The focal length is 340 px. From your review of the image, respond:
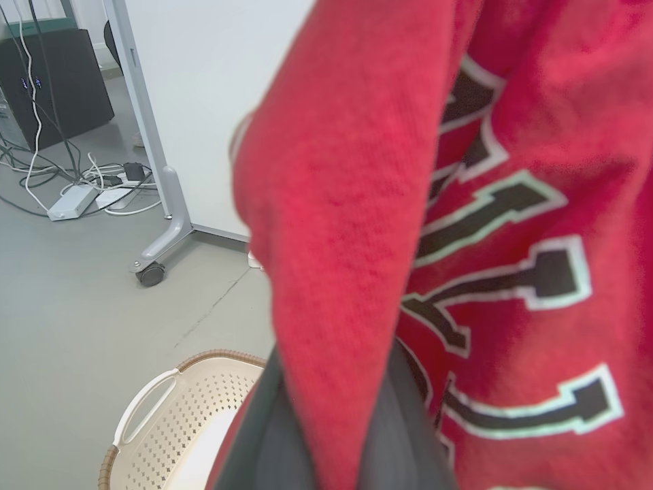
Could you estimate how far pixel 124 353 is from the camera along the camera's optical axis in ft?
2.248

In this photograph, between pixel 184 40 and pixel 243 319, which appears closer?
pixel 184 40

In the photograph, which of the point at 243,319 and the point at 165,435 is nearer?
the point at 165,435

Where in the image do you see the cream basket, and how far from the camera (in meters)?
(178,421), 0.506 meters

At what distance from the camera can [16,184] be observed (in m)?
1.257

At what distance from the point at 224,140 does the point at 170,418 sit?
538mm

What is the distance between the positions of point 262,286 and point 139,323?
281 mm

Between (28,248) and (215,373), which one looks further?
(28,248)

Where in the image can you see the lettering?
(504, 272)

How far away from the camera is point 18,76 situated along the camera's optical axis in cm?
131.0

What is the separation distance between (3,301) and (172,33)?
749 millimetres

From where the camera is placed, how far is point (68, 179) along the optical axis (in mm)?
1282

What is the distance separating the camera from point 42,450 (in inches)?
21.05

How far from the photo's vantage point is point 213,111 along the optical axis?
69.4 cm

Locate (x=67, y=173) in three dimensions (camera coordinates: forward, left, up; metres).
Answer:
(1.307, 1.021, 0.280)

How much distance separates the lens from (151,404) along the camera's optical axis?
0.465m

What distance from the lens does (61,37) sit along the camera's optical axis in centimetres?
145.6

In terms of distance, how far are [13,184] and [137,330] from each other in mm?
1032

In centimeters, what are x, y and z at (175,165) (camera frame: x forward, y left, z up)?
(82.2, 37.0, 19.7)
